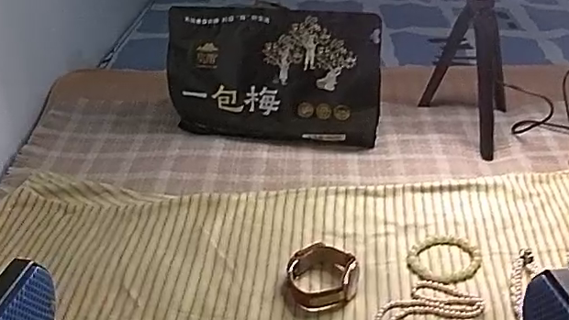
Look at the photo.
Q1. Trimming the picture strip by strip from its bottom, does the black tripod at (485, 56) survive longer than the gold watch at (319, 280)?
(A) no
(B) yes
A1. (B)

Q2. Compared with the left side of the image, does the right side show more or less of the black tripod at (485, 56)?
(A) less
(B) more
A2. (B)

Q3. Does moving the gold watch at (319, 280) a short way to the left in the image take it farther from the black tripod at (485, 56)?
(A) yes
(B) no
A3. (A)

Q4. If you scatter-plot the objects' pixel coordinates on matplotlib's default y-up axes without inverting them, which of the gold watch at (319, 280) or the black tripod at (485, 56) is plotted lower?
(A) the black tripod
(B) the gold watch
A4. (A)

